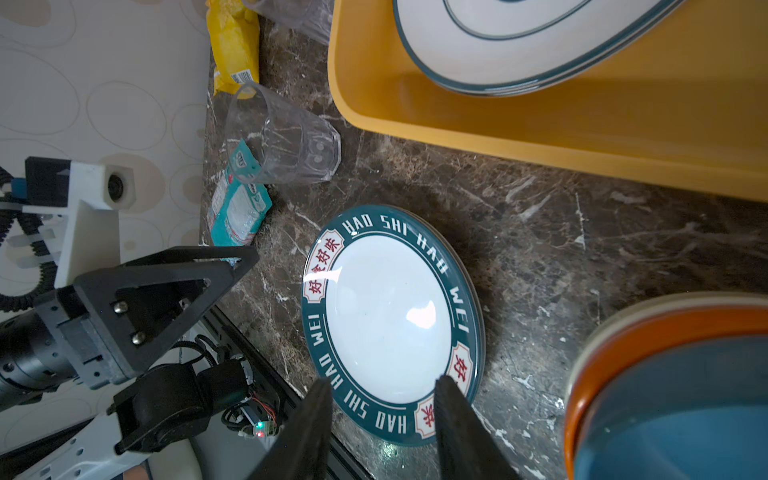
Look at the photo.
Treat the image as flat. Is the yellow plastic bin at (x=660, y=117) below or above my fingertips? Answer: Above.
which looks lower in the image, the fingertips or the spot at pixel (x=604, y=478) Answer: The spot at pixel (x=604, y=478).
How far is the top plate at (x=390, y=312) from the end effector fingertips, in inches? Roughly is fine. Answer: Roughly 7 in.
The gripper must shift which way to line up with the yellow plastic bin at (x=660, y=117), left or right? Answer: Right.
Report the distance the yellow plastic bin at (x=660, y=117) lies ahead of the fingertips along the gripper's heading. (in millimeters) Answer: Roughly 95 mm.
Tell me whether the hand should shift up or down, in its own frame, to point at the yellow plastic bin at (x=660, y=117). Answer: Up.
